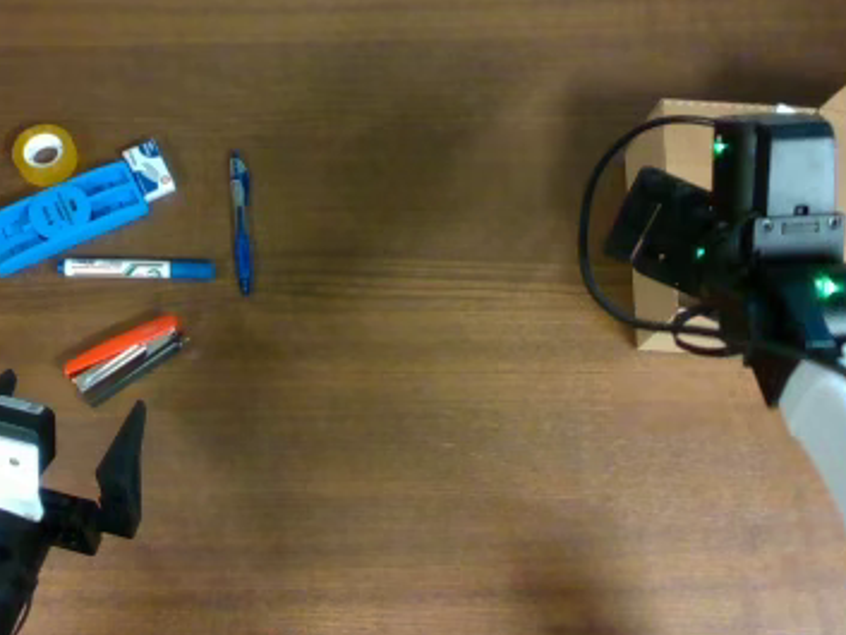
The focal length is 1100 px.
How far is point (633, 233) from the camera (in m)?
0.738
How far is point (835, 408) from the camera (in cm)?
50.6
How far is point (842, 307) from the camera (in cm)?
53.3
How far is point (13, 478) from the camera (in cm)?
70.0
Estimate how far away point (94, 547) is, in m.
0.721
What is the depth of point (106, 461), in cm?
70.4
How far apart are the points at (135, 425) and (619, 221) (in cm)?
35.6
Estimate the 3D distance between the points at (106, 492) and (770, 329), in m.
0.413
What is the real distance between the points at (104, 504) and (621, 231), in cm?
39.0
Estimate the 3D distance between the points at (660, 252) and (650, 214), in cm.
3.0
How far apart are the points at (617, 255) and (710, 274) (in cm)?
10.9
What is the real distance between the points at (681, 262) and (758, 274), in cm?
15.7
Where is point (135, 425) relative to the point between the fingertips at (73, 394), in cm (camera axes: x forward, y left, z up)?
-2.5, -4.8, -1.8
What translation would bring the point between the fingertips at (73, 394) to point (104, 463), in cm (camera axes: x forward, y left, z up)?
-7.1, -3.5, -3.6
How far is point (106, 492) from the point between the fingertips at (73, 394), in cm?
9.2
